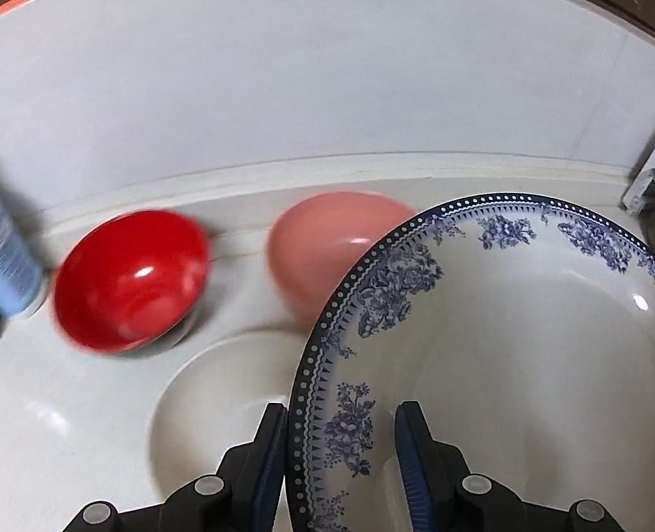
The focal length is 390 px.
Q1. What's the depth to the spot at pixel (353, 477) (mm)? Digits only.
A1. 101

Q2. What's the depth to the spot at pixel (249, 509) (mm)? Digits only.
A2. 67

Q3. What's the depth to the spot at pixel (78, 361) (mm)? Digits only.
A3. 248

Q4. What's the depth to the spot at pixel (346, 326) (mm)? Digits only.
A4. 125

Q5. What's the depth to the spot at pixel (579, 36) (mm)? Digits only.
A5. 246

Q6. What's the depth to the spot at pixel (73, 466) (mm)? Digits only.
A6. 196

